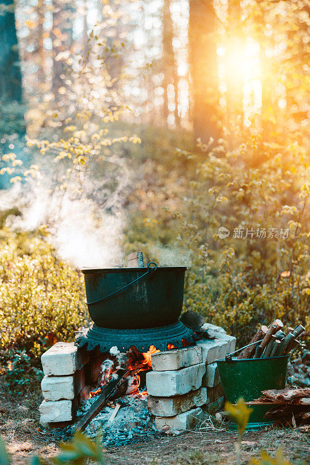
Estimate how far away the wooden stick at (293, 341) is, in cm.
293.9
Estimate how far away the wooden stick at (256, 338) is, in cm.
302.5
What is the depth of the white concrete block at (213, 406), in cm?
320.3
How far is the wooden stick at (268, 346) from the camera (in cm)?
288.3
